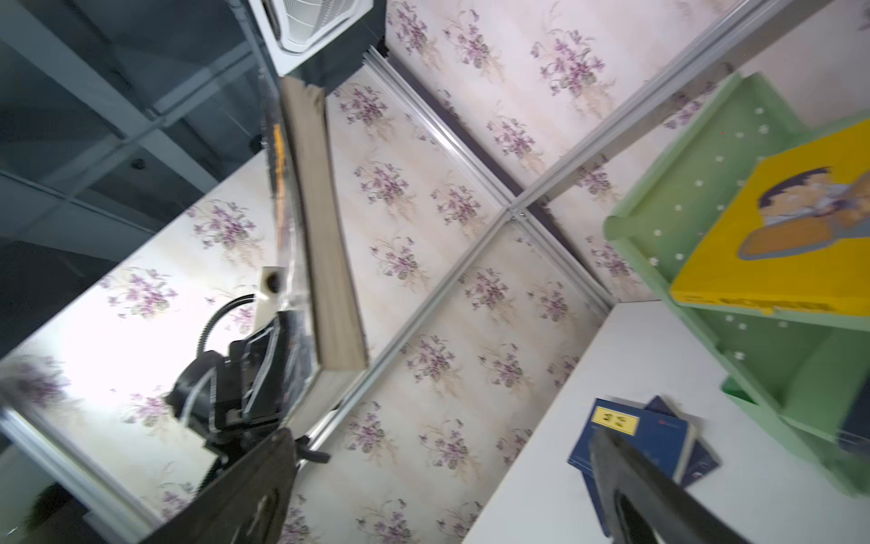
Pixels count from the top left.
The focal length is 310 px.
* **offset to the yellow book @ (784, 252), gripper frame:** 221mm to the right / 9mm up / 115mm forward
